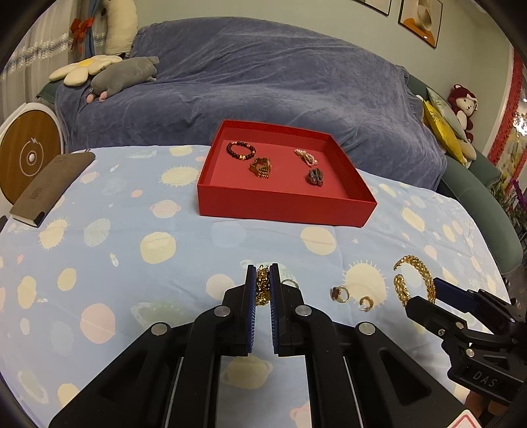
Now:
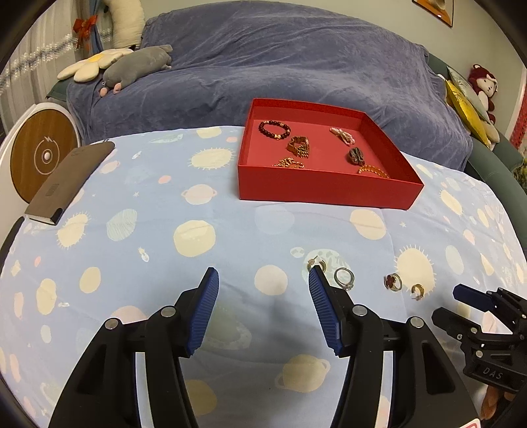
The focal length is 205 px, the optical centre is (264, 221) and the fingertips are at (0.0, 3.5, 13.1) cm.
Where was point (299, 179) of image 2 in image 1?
[255, 199]
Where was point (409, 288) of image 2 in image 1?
[357, 300]
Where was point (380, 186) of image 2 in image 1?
[334, 205]
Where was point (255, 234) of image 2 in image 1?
[210, 247]
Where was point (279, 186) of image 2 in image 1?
[234, 205]
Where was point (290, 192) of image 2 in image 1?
[246, 210]
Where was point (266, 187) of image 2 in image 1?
[222, 205]
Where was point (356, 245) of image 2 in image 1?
[304, 260]
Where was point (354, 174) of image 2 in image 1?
[307, 195]
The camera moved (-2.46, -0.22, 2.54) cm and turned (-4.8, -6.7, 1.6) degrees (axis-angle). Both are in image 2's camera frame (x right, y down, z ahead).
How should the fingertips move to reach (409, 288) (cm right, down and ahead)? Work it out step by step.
Same point in image 1: (357, 300)
Lens distortion: too large to triangulate
Estimated depth ≈ 17.2 cm
Right of the camera ≈ 15.7 cm
Down from the camera ≈ 7.3 cm
Offset = (right, down, depth) - fingertips = (15.7, 7.3, 17.2) - (0.0, 3.5, 13.1) = (15.7, 3.8, 4.1) cm
Between the fingers? no
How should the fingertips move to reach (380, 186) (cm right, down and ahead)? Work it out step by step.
Same point in image 1: (334, 205)
Lens distortion: too large to triangulate
Estimated depth ≈ 21.2 cm
Right of the camera ≈ 13.7 cm
Down from the camera ≈ -4.1 cm
Offset = (right, down, depth) - fingertips = (13.7, -4.1, 21.2) - (0.0, 3.5, 13.1) = (13.7, -7.6, 8.1) cm
Between the fingers? no
